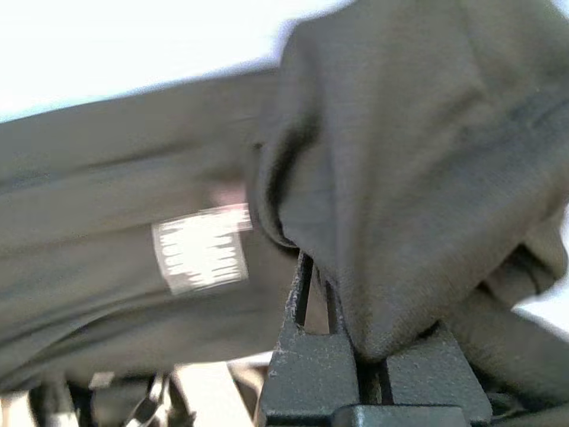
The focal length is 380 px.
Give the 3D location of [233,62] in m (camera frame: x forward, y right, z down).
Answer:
(0.240, -0.031, -0.093)

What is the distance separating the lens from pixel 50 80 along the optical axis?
0.271 m

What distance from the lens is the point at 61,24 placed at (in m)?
0.264

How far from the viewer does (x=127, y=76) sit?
10.17 inches

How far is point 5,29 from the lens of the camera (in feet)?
0.896

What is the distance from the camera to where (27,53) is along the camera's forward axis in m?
0.272

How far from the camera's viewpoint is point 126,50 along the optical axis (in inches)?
10.12

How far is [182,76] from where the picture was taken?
25.0 cm

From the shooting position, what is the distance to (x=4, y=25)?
0.273 metres

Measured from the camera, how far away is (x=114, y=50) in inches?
10.18
